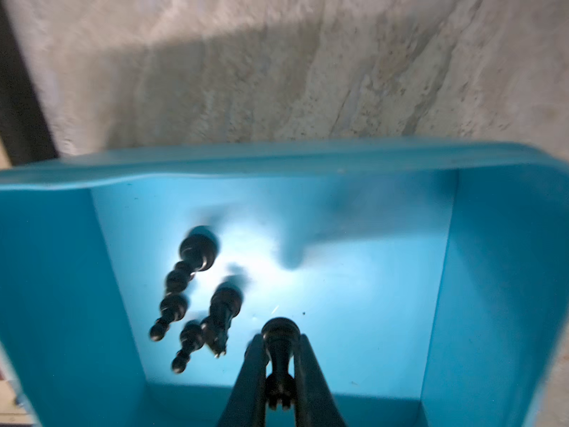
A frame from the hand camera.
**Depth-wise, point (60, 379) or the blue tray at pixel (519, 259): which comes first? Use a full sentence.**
Weighing point (60, 379) against the blue tray at pixel (519, 259) for camera distance, the nearer is the blue tray at pixel (519, 259).

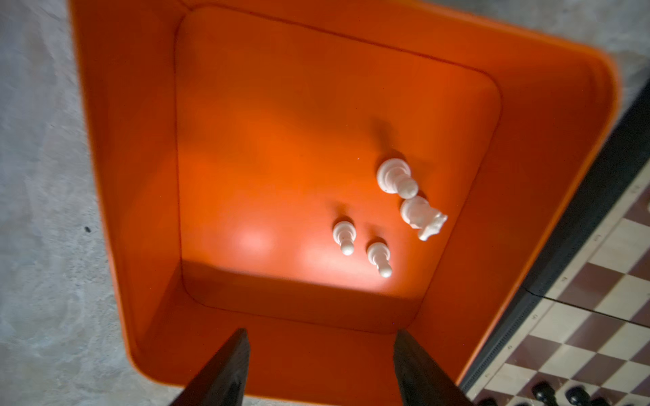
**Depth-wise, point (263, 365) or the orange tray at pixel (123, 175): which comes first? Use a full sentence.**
Weighing point (263, 365) against the orange tray at pixel (123, 175) for camera distance, the nearer is the orange tray at pixel (123, 175).

